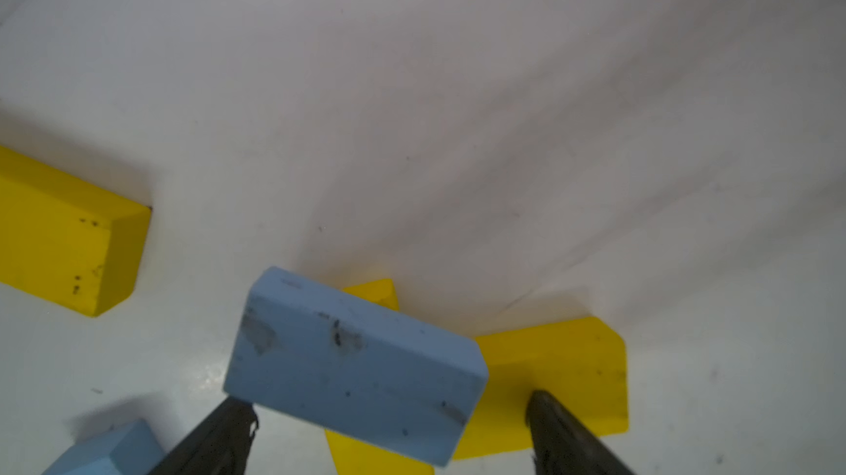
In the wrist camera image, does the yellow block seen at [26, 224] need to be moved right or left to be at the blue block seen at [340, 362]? right
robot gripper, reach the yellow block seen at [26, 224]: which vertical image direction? up
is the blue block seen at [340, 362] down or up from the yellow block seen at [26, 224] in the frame down
